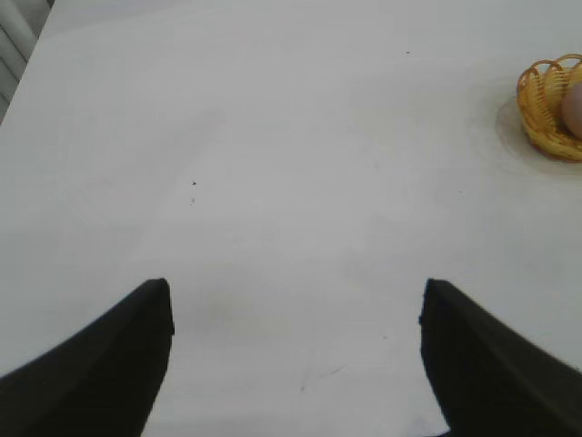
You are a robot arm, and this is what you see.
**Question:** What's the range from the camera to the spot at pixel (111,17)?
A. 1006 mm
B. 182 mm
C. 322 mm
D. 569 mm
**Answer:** D.

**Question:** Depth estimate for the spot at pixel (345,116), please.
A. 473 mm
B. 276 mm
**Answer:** A.

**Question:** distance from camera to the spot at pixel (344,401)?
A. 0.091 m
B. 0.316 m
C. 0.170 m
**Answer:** B.

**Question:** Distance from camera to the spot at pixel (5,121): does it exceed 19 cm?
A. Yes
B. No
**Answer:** A.

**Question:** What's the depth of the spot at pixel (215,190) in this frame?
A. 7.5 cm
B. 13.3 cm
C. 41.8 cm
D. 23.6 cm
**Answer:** C.

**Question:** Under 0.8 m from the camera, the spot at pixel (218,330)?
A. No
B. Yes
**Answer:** B.

